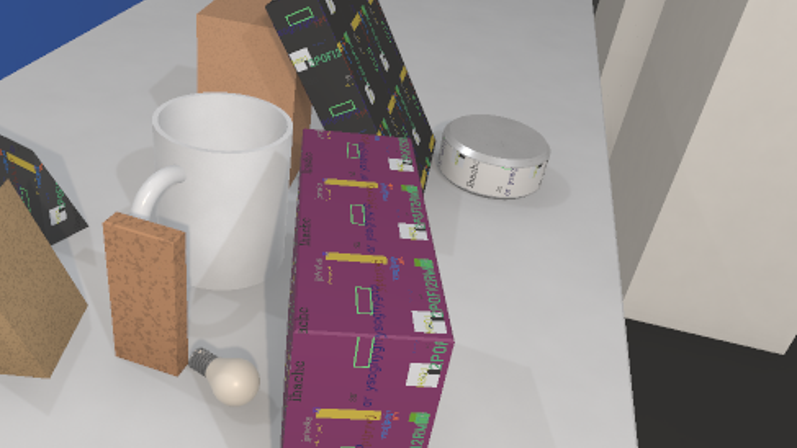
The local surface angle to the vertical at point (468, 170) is 0 deg.
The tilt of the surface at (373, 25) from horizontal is 59 deg.
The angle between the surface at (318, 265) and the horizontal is 0 deg.
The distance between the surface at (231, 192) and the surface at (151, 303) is 3.1 inches.
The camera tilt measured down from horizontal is 32 deg.
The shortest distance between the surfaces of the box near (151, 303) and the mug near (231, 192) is 1.0 inches.
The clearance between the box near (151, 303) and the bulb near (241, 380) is 0.2 inches.
